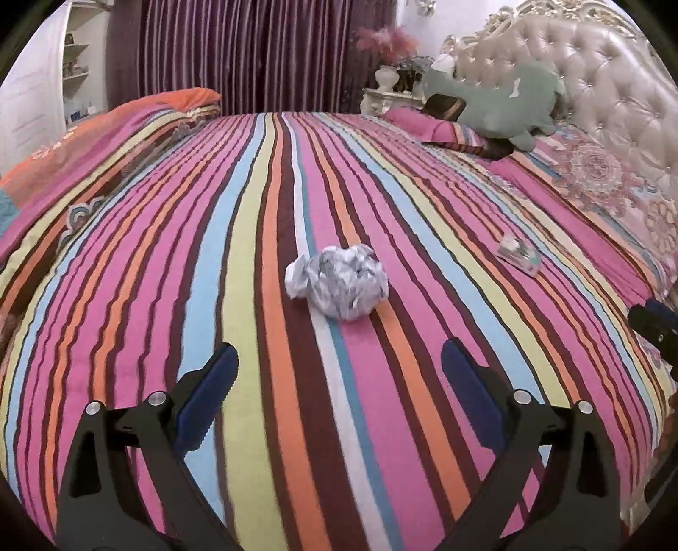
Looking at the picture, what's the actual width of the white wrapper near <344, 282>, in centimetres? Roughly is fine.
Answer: I'd estimate 7 cm.
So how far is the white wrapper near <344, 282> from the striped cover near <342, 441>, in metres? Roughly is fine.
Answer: Roughly 0.11 m.
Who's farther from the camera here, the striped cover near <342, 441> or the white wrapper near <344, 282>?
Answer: I'd go with the white wrapper.
